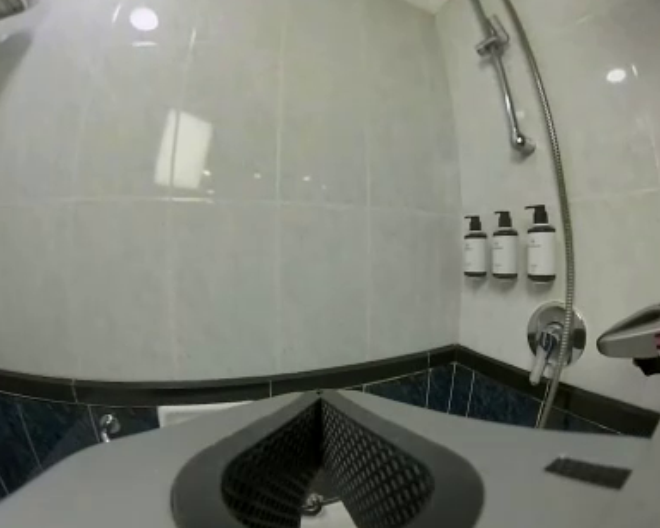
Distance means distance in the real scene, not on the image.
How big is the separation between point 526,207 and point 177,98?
0.822 meters

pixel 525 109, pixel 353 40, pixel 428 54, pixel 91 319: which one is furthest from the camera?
pixel 428 54

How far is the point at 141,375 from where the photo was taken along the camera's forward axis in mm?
475

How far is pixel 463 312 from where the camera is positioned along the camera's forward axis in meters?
0.766

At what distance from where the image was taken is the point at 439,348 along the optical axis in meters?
0.755

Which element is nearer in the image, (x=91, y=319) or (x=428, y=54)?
(x=91, y=319)

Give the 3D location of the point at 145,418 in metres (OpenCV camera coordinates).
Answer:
(-0.423, 0.362, 0.473)

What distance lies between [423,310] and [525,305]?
0.890ft

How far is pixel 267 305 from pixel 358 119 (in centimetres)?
52.5

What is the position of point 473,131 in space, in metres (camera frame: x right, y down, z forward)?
(0.440, -0.402, 0.691)

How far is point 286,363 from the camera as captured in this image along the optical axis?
0.590 metres

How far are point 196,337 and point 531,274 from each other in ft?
2.428

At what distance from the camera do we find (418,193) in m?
0.706

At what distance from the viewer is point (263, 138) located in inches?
21.72

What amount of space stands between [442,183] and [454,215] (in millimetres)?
107

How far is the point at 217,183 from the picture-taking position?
52.1 cm

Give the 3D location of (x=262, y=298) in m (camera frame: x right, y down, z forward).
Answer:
(-0.151, 0.077, 0.565)

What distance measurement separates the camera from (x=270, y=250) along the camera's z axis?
1.863 feet

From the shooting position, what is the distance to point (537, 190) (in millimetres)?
526

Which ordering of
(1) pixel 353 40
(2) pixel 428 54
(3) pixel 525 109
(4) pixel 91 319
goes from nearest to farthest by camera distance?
(4) pixel 91 319 < (3) pixel 525 109 < (1) pixel 353 40 < (2) pixel 428 54

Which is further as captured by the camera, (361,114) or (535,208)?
(361,114)

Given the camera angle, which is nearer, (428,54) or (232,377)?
(232,377)

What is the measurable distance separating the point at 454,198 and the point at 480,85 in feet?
1.192
